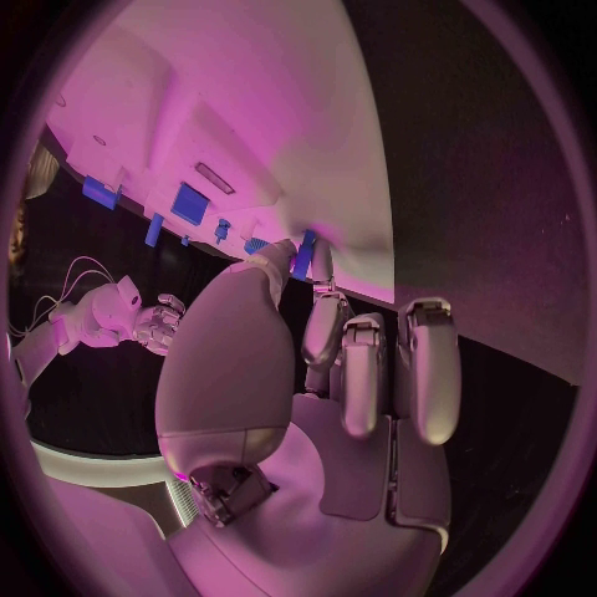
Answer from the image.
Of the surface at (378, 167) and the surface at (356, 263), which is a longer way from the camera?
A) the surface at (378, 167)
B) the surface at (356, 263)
B
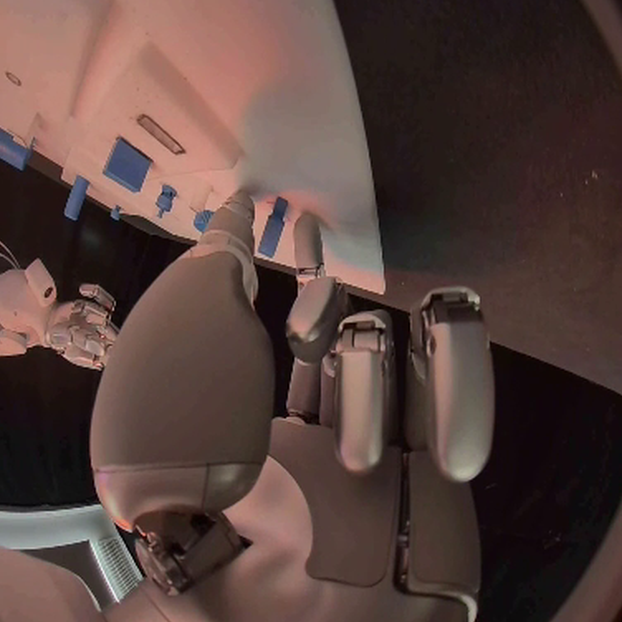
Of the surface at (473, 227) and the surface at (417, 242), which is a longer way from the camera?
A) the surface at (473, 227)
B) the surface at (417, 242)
B
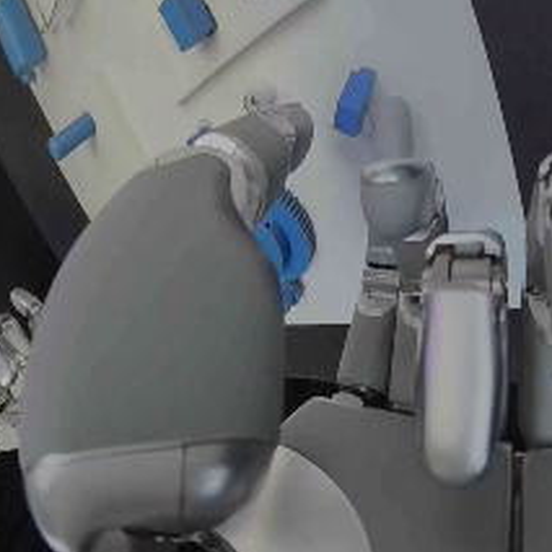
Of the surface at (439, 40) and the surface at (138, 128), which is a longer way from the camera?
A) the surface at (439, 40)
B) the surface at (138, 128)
B
